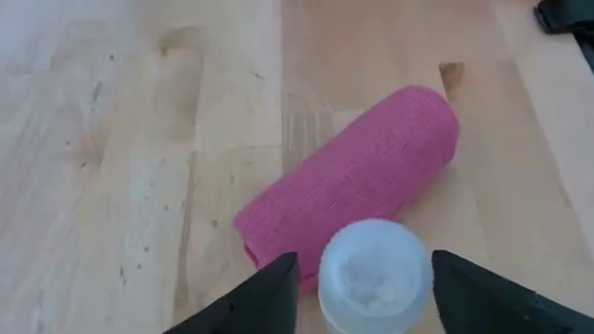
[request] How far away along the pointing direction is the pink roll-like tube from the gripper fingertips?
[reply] around 1.4 inches
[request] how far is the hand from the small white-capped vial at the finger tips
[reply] around 0.5 inches
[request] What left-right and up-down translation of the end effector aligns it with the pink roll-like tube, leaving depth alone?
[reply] left 0.0 inches, up 0.7 inches
